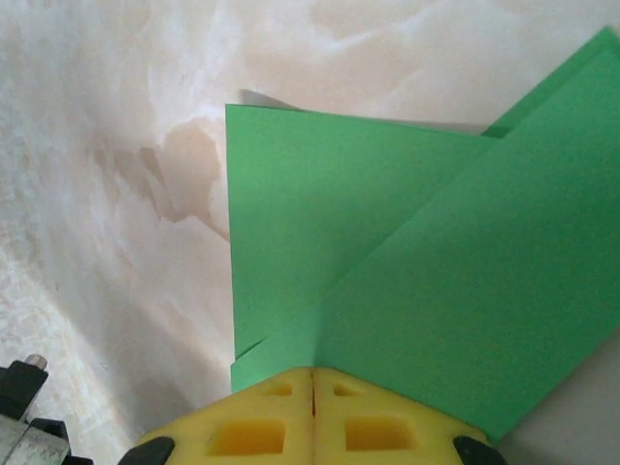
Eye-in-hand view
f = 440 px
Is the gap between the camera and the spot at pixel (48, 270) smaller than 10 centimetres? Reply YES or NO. NO.
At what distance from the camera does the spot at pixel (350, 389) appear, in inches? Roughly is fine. 3 inches.
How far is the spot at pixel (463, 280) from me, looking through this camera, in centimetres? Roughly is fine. 6 centimetres.
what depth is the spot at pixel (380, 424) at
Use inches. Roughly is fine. 3 inches.
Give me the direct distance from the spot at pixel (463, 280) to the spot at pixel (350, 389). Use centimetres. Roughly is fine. 3 centimetres.
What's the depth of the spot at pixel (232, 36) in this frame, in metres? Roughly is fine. 0.09 metres.
